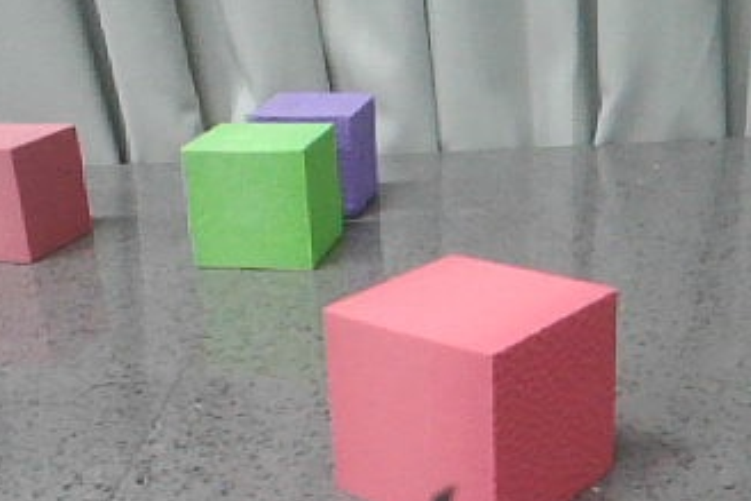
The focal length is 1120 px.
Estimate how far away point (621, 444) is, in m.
0.35
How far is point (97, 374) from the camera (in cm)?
44.1
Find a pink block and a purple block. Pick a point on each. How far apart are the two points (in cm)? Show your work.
Pink block: pixel (470, 369), depth ≈ 28.7 cm
Purple block: pixel (349, 110), depth ≈ 60.4 cm
Offset across the image ≈ 14.3 cm
Depth offset = 60.4 - 28.7 = 31.7 cm
Straight-line distance = sqrt(offset across the image^2 + depth offset^2) = sqrt(14.3^2 + 31.7^2) = 34.8 cm
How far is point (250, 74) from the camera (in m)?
0.75
